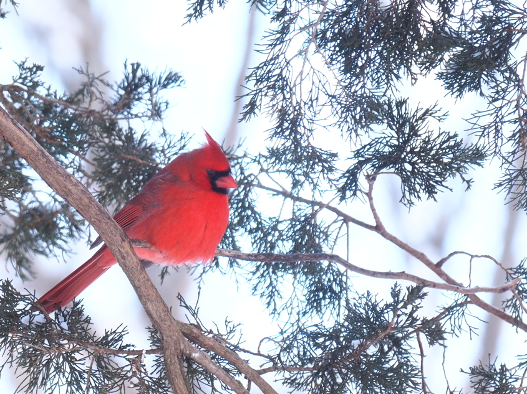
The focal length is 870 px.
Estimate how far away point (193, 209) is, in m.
0.734
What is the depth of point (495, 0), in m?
0.635
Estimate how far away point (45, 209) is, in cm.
83.1
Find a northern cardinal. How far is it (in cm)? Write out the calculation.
Position in the image: (164, 219)
Opposite edges: (46, 310), (230, 167)
Apparent size = √((230 - 46)² + (310 - 167)²) = 233 px
Actual size ≈ 20.0 cm
Depth = focal length · actual size / apparent size = 870 · 20.0 / 233 = 74.7 cm
